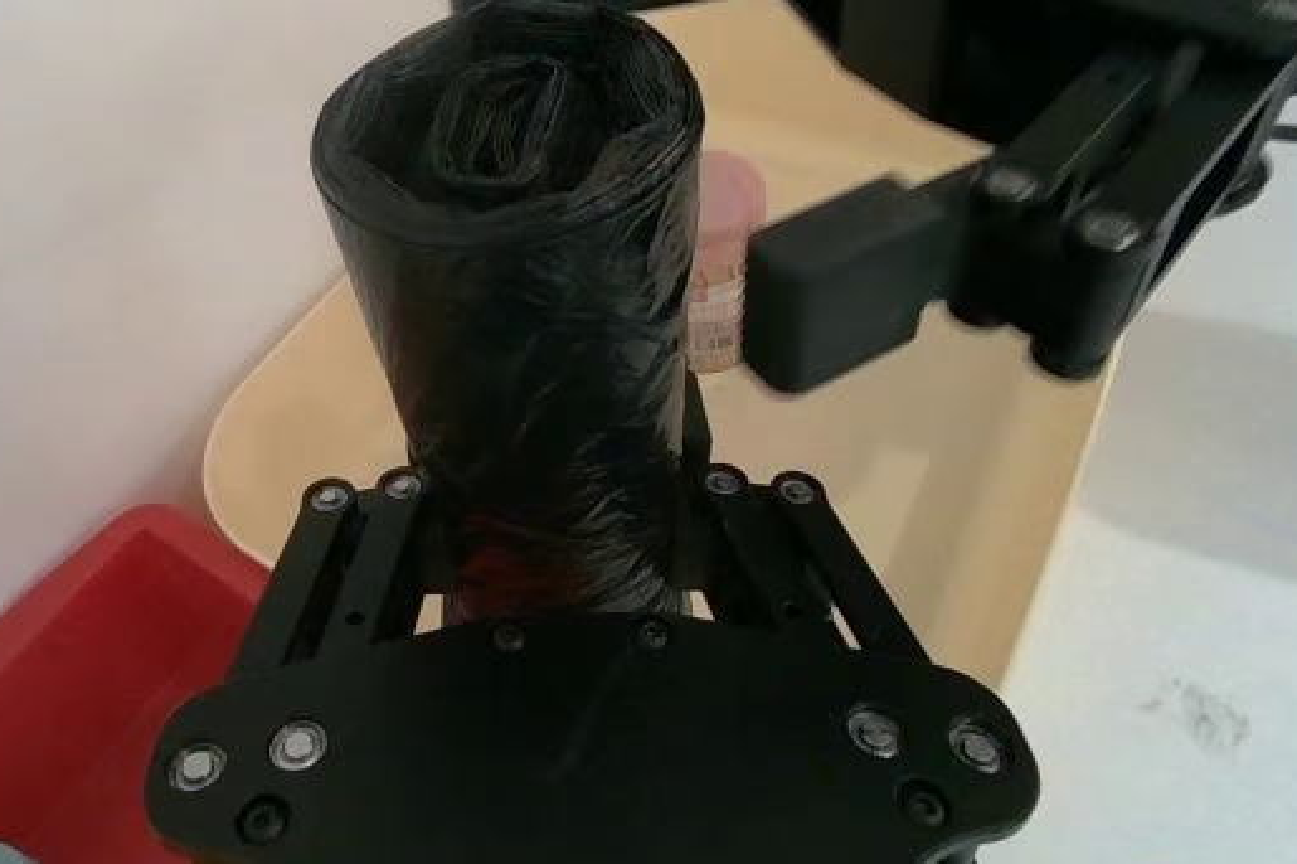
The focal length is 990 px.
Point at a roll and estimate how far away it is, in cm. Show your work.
Location: (527, 331)
Edge pixels: (363, 311), (686, 311)
Apparent size = 686 - 363 = 323 px
Actual size ~ 4.0 cm
Depth = focal length * actual size / apparent size = 990 * 4.0 / 323 = 12.3 cm
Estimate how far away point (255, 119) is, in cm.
32.6
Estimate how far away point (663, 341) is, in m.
0.12
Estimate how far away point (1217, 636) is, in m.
0.32
